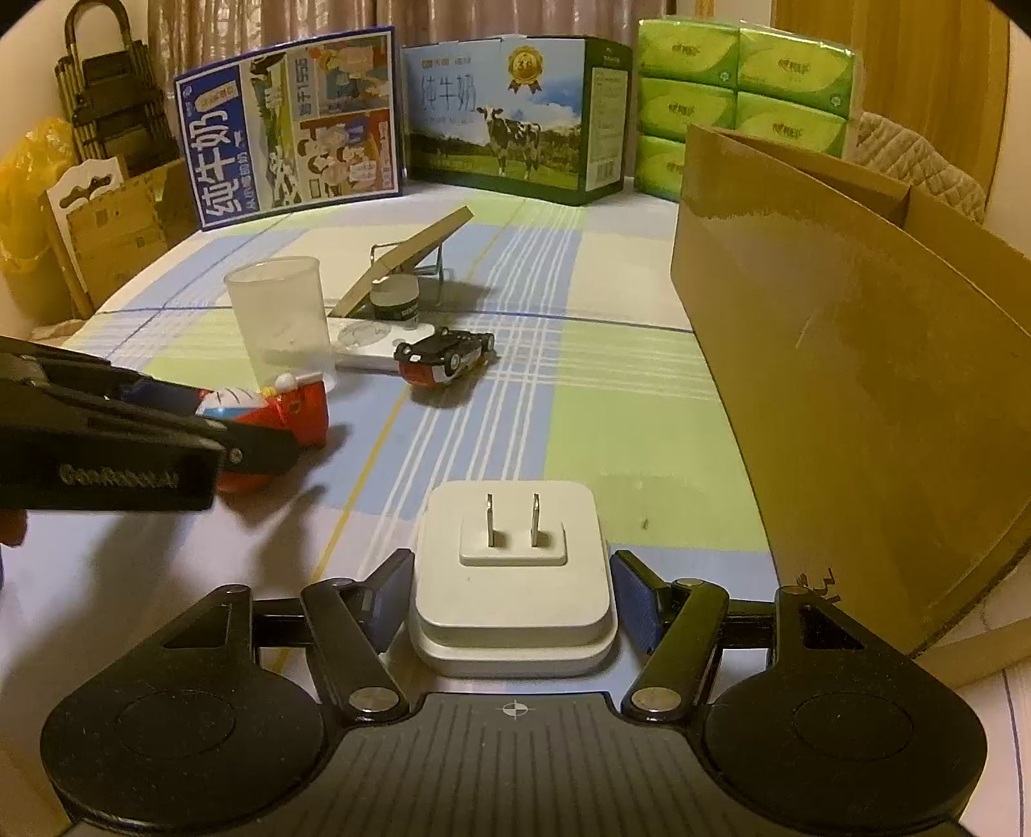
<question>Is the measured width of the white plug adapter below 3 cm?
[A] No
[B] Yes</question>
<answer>[A]</answer>
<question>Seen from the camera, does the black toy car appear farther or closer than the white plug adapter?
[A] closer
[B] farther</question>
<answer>[B]</answer>
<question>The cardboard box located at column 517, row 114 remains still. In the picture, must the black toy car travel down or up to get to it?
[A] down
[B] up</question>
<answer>[B]</answer>
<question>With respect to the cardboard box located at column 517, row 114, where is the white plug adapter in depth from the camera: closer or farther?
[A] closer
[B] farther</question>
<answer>[A]</answer>
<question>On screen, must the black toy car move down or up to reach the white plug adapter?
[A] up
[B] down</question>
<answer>[B]</answer>
